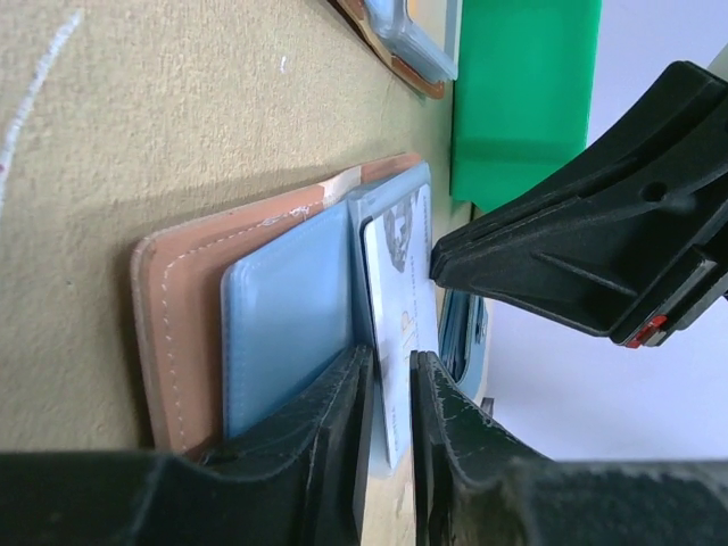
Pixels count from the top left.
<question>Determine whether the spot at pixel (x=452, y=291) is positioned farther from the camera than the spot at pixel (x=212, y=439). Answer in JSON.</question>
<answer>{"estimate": true}</answer>
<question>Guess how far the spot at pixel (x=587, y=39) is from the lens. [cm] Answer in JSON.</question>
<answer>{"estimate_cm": 25.1}</answer>
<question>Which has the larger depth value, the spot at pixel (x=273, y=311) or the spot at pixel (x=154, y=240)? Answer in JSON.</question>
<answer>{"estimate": "spot at pixel (x=273, y=311)"}</answer>
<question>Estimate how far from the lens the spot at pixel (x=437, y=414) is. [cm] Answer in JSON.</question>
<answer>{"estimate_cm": 9.0}</answer>
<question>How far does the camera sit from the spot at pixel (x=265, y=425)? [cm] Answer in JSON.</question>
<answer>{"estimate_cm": 8.7}</answer>
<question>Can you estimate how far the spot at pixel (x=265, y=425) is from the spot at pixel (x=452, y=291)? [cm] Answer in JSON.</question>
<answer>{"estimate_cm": 25.3}</answer>
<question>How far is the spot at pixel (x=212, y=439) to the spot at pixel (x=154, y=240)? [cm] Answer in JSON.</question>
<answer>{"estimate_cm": 4.0}</answer>
